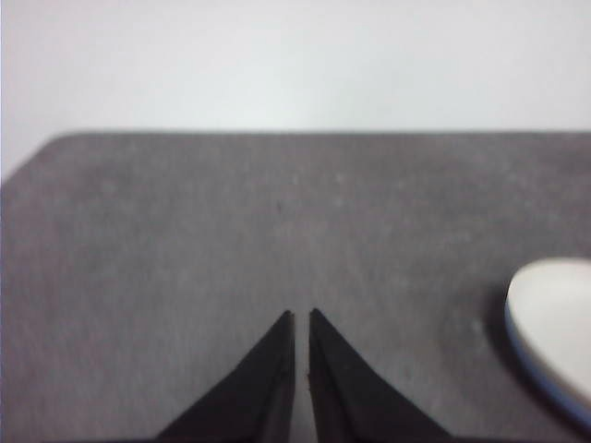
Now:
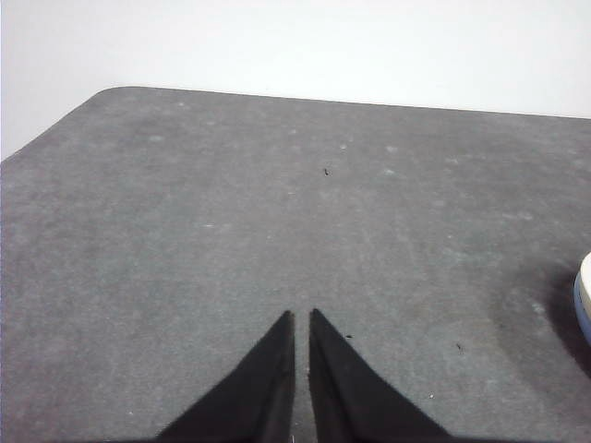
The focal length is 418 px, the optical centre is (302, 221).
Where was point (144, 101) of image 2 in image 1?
[96, 147]
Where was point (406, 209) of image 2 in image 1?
[356, 240]
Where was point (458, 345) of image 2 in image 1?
[406, 370]
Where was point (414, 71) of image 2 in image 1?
[357, 100]
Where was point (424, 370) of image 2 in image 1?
hidden
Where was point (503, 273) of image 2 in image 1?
[445, 295]
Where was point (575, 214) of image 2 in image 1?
[509, 230]
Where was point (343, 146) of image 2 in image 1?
[295, 179]
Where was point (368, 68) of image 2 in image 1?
[314, 100]
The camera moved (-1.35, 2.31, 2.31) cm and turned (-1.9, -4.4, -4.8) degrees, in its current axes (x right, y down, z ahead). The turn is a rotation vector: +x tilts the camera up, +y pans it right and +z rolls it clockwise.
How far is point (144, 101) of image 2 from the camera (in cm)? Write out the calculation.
Same point in image 1: (96, 147)
Lens distortion: small
Corrected for the turn = (96, 147) rotated by (1.9, 4.4, 4.8) degrees = (140, 120)
Shift in y = 120 - 101 = 19 px
Pixels from centre = 120 - 221 = -101 px
Depth = (focal length * move down - pixels from centre * move ahead) / shift = (418 * 2.31 - (-101) * 2.31) / 19 = (965.58 - (-233.31)) / 19 = 1198.89 / 19 = 63.1 cm
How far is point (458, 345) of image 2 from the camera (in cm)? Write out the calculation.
Same point in image 1: (406, 370)
Lens distortion: small
Corrected for the turn = (406, 370) rotated by (1.9, 4.4, 4.8) degrees = (427, 367)
Shift in x = 427 - 458 = -31 px
Pixels from centre = 427 - 302 = 125 px
Depth = (focal length * move right - pixels from centre * move ahead) / shift = (418 * (-1.35) - 125 * 2.31) / (-31) = (-564.3 - 288.75) / (-31) = -853.05 / (-31) = 27.5 cm
